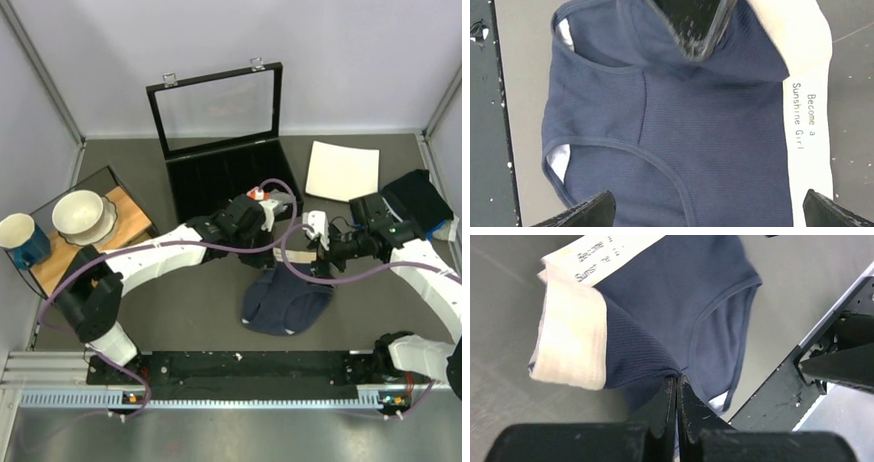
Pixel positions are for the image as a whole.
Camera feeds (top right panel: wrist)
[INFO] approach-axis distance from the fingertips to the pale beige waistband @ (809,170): 8.2 centimetres
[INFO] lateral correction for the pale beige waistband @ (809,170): Right
